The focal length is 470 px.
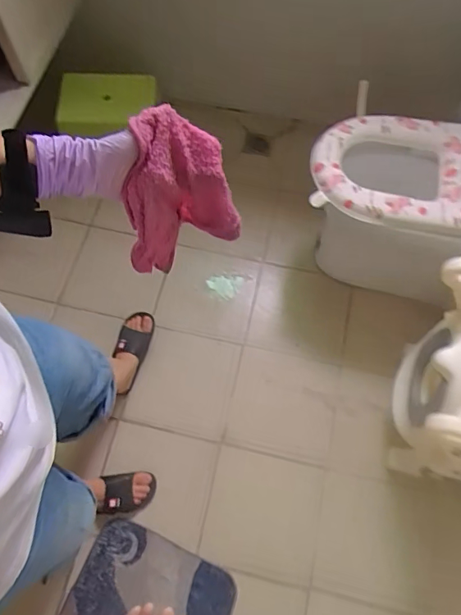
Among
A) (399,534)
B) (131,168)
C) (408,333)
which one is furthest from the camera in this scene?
(408,333)

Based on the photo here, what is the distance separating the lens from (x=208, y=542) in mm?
1224

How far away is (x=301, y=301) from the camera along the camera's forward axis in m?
1.496

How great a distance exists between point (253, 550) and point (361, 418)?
1.511 feet

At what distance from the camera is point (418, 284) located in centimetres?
136.1

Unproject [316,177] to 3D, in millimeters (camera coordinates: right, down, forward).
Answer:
(210, -319, 1147)

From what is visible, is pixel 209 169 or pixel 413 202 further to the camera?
pixel 413 202

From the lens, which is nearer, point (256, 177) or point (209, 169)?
point (209, 169)

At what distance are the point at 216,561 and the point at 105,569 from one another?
279 mm

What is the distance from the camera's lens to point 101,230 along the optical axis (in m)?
1.461

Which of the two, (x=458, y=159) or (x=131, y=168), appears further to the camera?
(x=458, y=159)

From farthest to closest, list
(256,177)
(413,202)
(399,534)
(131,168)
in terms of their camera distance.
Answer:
(256,177), (399,534), (413,202), (131,168)

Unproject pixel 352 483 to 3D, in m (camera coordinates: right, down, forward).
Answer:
(0.335, 0.483, 1.286)

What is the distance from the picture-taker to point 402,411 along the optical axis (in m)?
1.237

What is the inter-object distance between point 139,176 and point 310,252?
1082 millimetres

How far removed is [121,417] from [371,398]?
0.712 metres

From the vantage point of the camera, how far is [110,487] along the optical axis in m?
1.204

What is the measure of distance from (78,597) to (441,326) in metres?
1.100

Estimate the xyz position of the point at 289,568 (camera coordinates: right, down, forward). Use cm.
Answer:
(15.3, 67.4, 120.7)

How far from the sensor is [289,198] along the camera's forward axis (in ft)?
5.342

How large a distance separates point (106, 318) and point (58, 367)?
77.4cm

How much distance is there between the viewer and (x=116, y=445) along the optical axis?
1272mm

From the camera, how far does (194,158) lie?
0.535 metres
